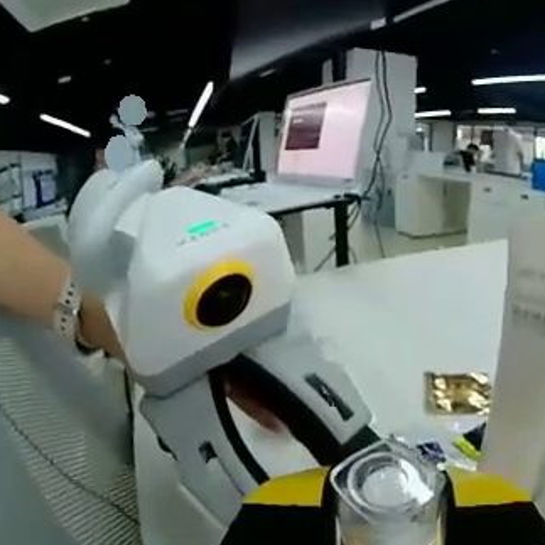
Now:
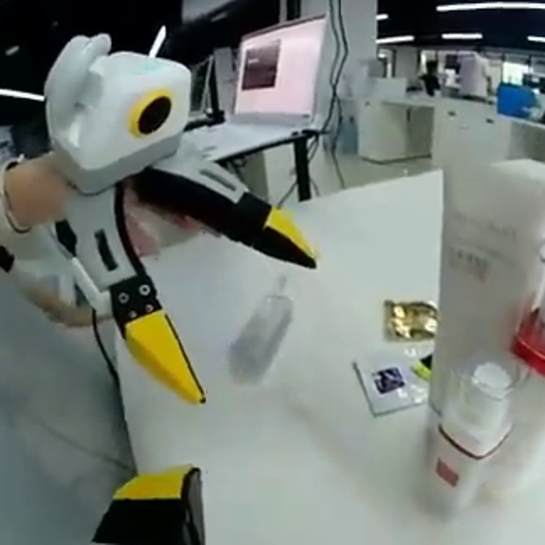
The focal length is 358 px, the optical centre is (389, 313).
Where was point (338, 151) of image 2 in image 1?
[377, 222]
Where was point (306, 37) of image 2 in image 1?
[350, 100]
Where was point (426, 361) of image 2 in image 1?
[469, 436]
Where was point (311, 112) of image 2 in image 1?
[353, 176]
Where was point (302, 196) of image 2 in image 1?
[340, 262]
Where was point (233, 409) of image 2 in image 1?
hidden
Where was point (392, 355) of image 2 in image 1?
[432, 428]
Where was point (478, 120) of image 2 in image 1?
[513, 196]
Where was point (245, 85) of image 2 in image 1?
[289, 145]
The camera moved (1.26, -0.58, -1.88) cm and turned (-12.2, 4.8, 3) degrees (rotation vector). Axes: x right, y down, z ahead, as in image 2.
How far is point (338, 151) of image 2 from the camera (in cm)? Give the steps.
Same point in image 1: (377, 222)
Lens distortion: too large to triangulate
Estimated depth ≈ 389.6 cm
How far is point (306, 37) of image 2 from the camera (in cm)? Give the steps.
Same point in image 1: (350, 100)
Lens distortion: too large to triangulate
Estimated depth ≈ 54.6 cm
